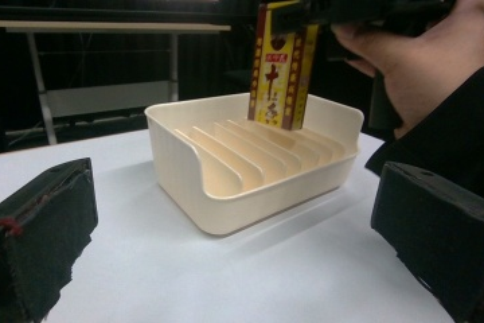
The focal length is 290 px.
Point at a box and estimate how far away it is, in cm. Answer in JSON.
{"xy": [285, 50], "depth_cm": 28.6}
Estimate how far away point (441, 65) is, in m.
0.178
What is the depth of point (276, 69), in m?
0.298
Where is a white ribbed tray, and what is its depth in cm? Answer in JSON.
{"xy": [241, 168], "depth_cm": 28.4}
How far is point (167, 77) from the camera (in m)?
2.239
